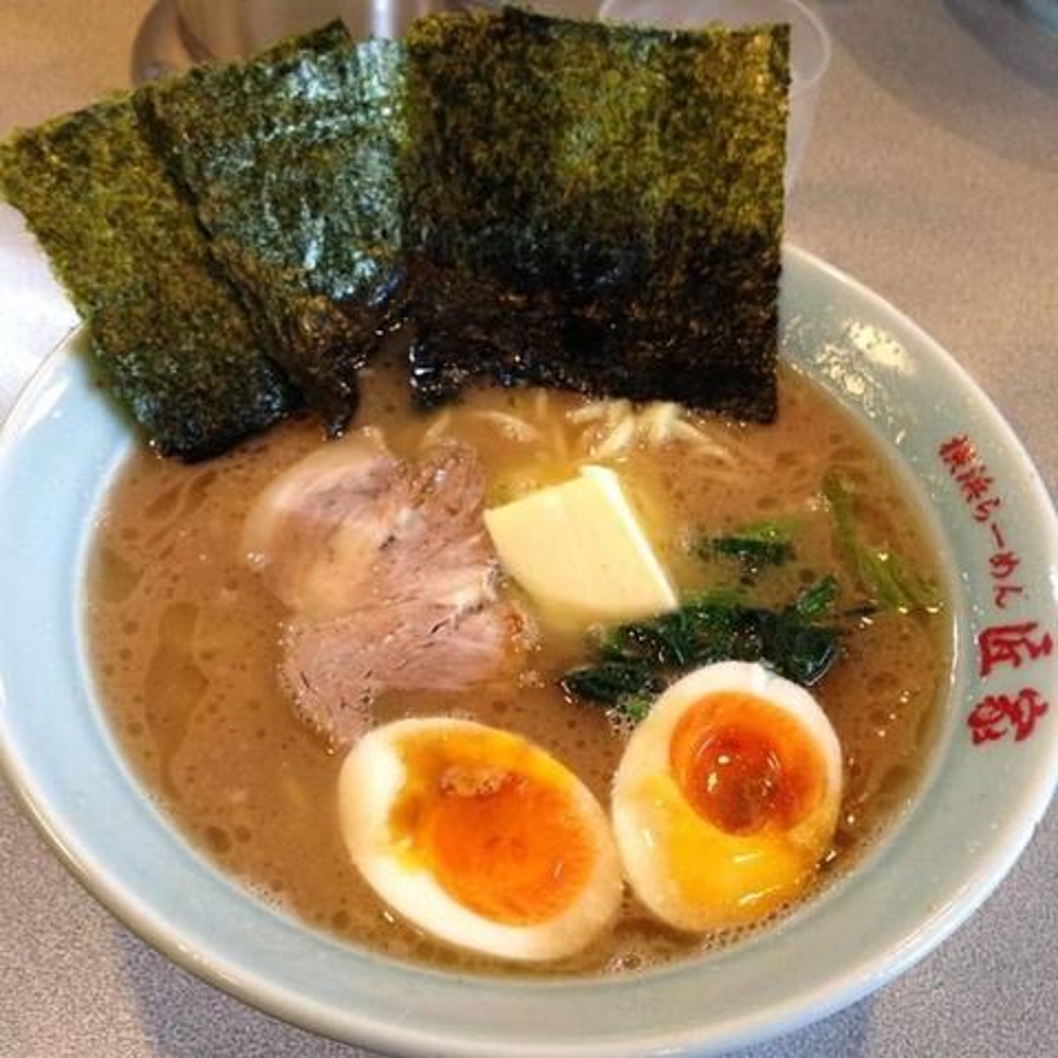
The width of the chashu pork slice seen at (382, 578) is 0.055 m.
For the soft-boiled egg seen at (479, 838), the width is 0.040 m.
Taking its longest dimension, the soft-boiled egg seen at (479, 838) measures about 0.058 m.
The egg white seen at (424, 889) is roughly 0.040 m across.
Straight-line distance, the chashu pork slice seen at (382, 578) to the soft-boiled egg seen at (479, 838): 0.073 m.
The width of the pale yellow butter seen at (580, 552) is 0.032 m.
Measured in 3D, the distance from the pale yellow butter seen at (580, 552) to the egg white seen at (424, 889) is 0.084 m.
